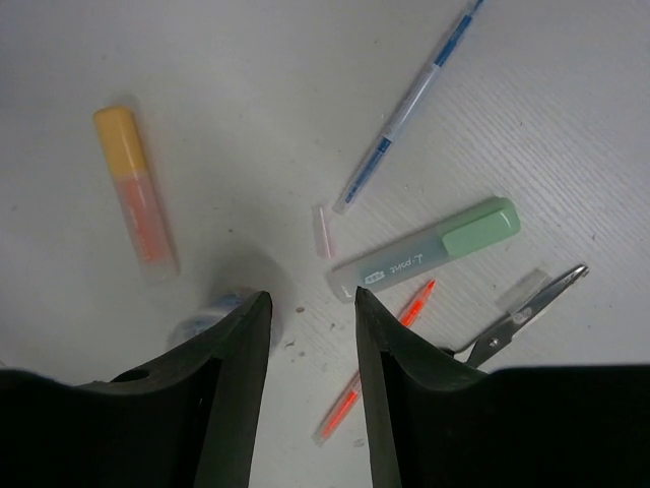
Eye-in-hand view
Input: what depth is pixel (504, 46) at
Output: 22.2 centimeters.
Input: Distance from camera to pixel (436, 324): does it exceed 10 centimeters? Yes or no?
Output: Yes.
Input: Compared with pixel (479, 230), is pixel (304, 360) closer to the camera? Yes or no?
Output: No.
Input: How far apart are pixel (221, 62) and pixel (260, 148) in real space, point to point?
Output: 5.7 centimeters.
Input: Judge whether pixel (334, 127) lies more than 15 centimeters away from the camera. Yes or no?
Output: Yes.
